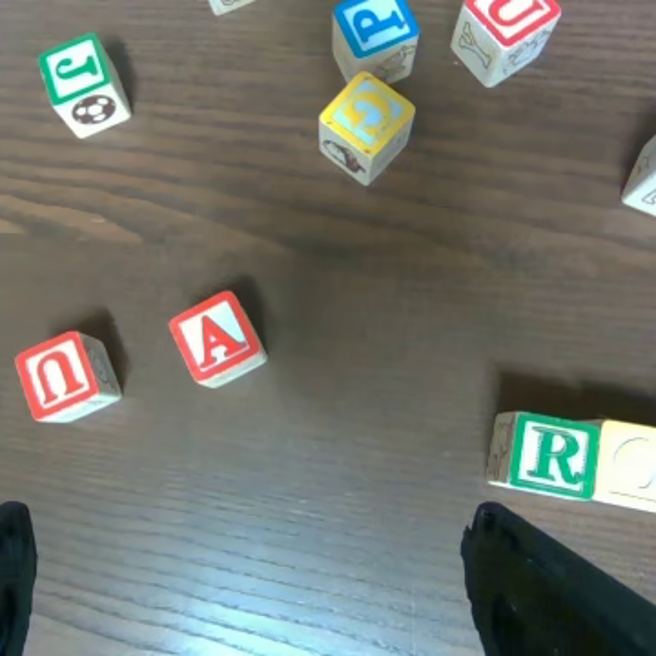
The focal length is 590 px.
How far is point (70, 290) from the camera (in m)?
0.288
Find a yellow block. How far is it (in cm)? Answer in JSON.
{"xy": [369, 115], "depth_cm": 25.0}
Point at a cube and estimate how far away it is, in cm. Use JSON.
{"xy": [84, 90], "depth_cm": 27.2}
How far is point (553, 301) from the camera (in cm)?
25.6
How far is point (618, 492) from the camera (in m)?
0.211
